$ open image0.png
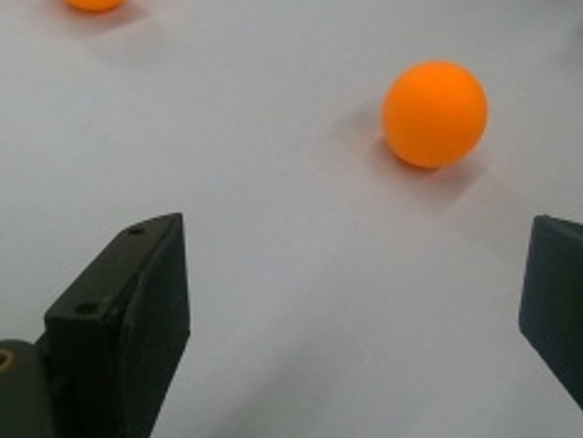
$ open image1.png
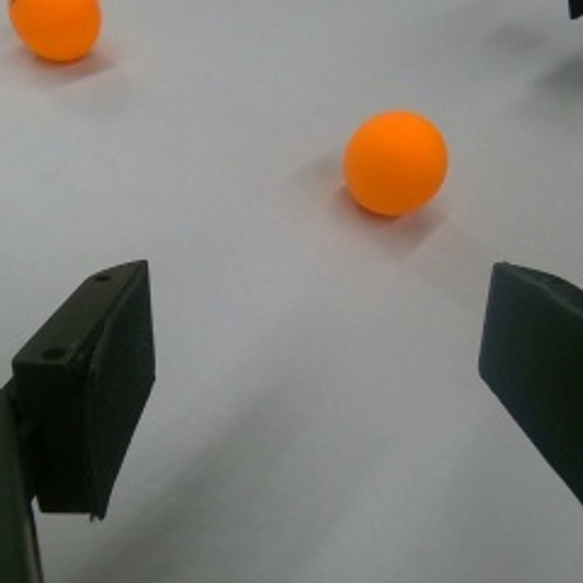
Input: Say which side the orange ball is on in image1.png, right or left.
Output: Right.
